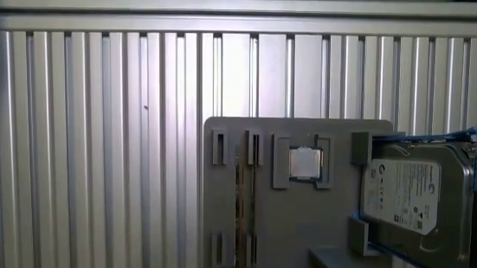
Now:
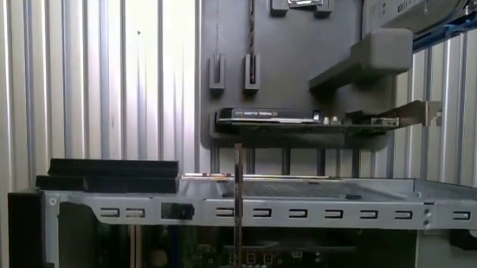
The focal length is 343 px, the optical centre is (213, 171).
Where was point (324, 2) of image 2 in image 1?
[323, 179]
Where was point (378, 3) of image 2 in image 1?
[376, 193]
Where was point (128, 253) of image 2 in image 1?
out of view
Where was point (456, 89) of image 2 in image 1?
hidden
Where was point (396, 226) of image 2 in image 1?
out of view
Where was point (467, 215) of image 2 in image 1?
out of view
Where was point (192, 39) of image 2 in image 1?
[194, 209]
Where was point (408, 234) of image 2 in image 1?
out of view
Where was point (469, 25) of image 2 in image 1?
out of view
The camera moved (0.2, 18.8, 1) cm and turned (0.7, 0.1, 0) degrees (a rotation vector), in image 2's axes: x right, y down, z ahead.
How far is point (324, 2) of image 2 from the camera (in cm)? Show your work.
Match in image 1: (323, 179)
Lens distortion: small
With the camera's turn undone = (323, 179) rotated by (-0.7, -0.1, 0) degrees = (322, 183)
Shift in y = 183 − 2 = 181 px
Pixels from centre = 183 − 171 = 12 px
Depth = (focal length × move down − pixels from centre × move ahead) ÷ shift = (343 × 18.8 − 12 × 1) ÷ 181 = (6448.4 − 12) ÷ 181 = 6436.4 ÷ 181 = 35.6 cm
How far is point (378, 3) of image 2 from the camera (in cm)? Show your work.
Match in image 1: (376, 193)
Lens distortion: small
With the camera's turn undone = (376, 193) rotated by (-0.7, -0.1, 0) degrees = (375, 197)
Shift in y = 197 − 3 = 194 px
Pixels from centre = 197 − 171 = 26 px
Depth = (focal length × move down − pixels from centre × move ahead) ÷ shift = (343 × 18.8 − 26 × 1) ÷ 194 = (6448.4 − 26) ÷ 194 = 6422.4 ÷ 194 = 33.1 cm
